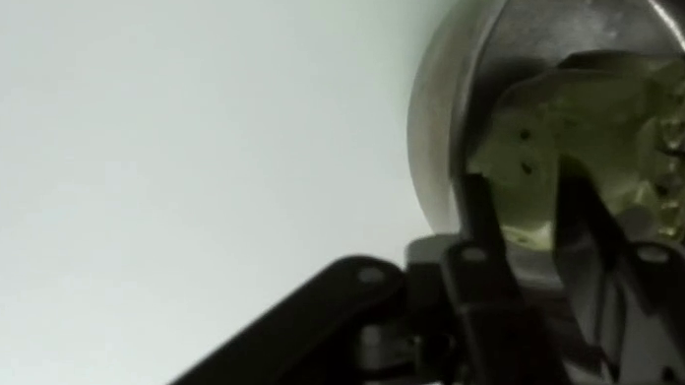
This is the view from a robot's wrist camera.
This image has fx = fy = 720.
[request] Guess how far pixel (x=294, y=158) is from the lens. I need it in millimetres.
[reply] Around 249 mm.
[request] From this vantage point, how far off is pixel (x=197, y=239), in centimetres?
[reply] Roughly 24.6 cm from the viewpoint.
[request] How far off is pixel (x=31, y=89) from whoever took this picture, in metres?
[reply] Estimated at 0.228 m.
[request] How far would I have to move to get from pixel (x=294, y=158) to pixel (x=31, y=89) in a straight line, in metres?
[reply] It's about 0.084 m.
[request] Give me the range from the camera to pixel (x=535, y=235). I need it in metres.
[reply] It's roughly 0.169 m from the lens.
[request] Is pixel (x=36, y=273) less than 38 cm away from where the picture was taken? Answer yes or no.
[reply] Yes.
